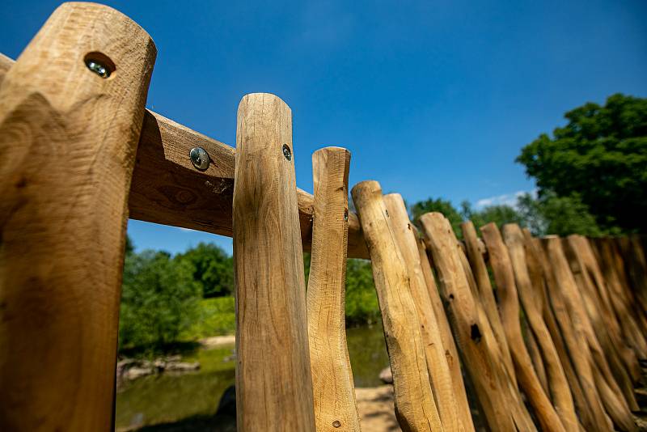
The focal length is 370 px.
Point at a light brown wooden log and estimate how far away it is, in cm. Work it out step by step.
Pixel: (598, 319)
Opposite edges: (567, 239), (633, 410)
Span in pixels = √((633 − 567)² + (410 − 239)²) = 183 px
Actual span ≈ 105.0 cm
Depth = focal length × actual span ÷ span in pixels = 370 × 105.0 ÷ 183 = 212.3 cm
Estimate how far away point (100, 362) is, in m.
0.656
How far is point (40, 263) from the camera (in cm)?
63.3
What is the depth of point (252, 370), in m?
0.782
